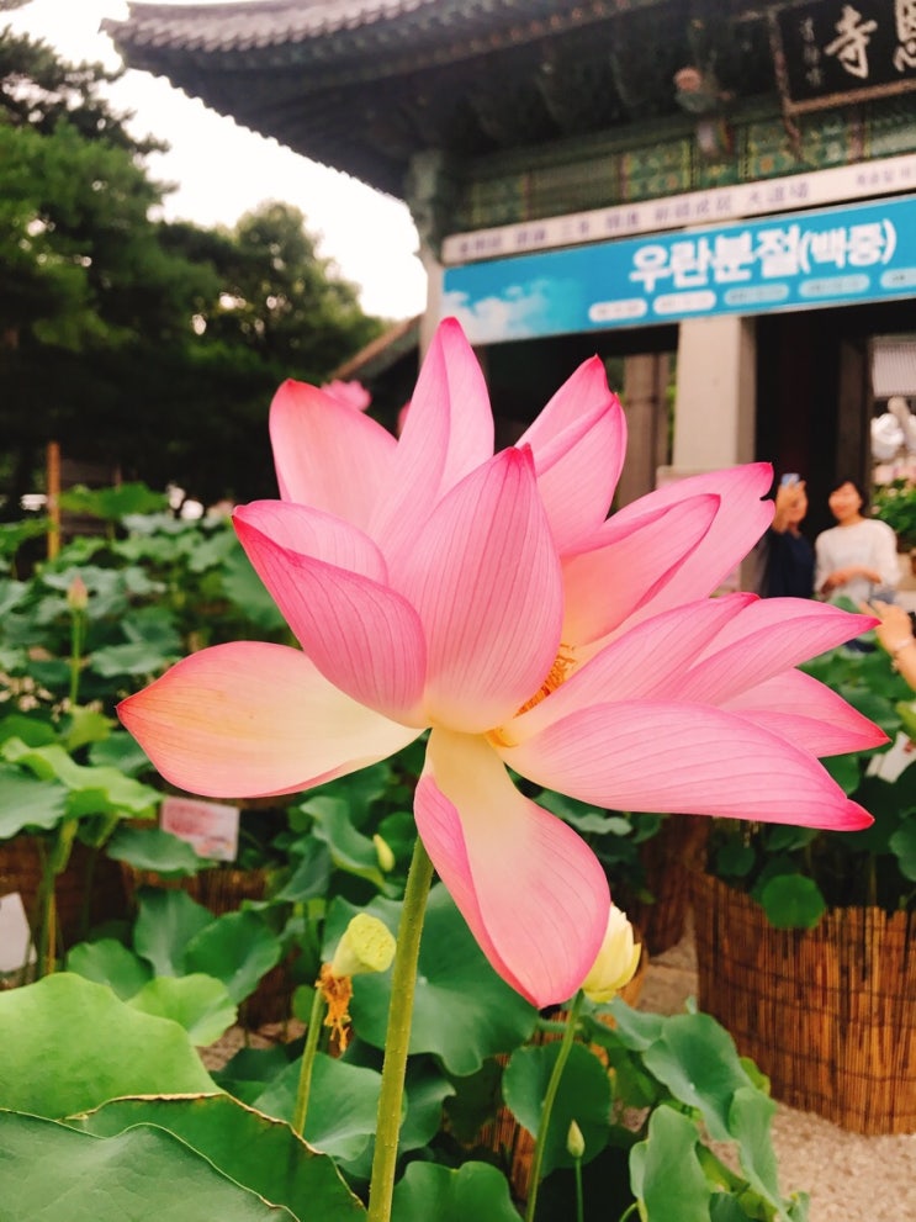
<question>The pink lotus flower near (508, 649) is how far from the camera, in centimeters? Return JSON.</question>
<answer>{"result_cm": 41.6}</answer>
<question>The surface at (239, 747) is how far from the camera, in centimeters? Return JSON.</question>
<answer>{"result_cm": 42.1}</answer>
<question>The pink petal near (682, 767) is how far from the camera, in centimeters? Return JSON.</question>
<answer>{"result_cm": 39.7}</answer>
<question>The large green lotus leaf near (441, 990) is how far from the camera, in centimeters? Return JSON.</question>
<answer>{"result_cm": 78.9}</answer>
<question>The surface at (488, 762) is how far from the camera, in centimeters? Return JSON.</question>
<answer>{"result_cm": 43.1}</answer>
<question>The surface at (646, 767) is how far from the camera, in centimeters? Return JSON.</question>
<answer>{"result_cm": 40.0}</answer>
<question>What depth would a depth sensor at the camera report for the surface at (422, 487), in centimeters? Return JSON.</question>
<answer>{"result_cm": 44.9}</answer>
